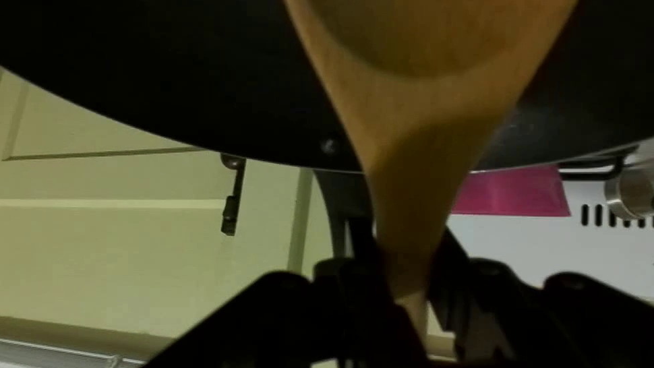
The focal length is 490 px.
Find the depth of point 538,87. [cm] Write numbers in words.
twenty-one centimetres

Where along the depth axis is point 462,338, counting from the camera? [cm] Write numbers in words.
thirteen centimetres

Find out if point 628,258 is farther than 80 centimetres from the camera
(Y/N)
N

How far is point 152,222 from where the picture was taken? [cm] Write numbers in words.
ninety-one centimetres

